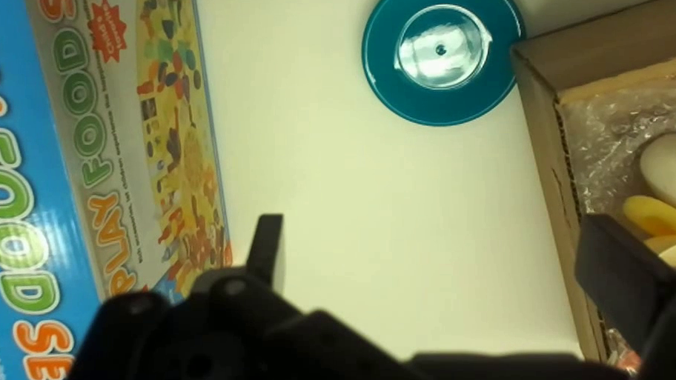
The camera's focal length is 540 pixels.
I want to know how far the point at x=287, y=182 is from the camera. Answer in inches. about 16.2 inches
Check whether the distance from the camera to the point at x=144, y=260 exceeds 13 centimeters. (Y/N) Y
